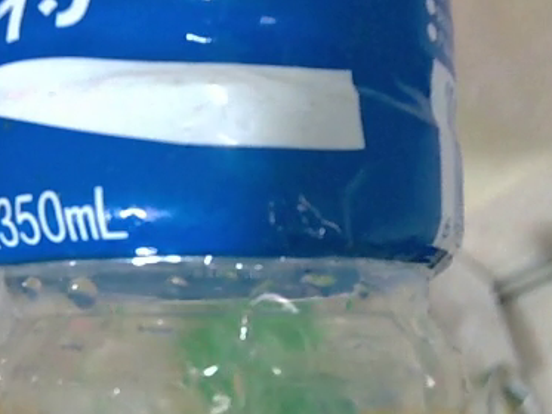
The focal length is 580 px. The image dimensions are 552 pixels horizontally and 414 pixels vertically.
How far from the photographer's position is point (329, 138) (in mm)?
65

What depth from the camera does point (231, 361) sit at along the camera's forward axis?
0.060m

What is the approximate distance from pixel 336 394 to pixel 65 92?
0.143 ft

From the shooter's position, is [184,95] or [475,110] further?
[475,110]

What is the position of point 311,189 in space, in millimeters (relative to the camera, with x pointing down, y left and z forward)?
(-2, -4, 63)

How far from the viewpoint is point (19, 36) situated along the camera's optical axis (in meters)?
0.064

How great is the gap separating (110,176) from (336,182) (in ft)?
0.080

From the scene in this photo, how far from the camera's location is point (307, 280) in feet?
0.208

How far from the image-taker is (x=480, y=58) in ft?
1.053

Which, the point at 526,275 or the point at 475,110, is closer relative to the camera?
the point at 475,110

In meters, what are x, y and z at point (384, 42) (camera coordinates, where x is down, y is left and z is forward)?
(-0.019, -0.012, 0.071)

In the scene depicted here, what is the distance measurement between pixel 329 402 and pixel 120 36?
0.146 feet

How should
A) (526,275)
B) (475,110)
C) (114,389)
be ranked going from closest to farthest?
1. (114,389)
2. (475,110)
3. (526,275)

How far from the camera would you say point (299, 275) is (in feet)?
0.208

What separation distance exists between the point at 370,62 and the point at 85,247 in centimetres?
3.8

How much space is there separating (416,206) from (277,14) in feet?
0.088

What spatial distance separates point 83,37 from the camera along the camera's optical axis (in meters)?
0.062

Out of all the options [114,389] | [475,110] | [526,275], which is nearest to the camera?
[114,389]

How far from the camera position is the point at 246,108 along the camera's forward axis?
2.44 inches

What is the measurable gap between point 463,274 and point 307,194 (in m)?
0.839

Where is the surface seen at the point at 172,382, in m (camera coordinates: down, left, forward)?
(0.018, 0.011, 0.058)

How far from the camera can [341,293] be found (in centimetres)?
6.6
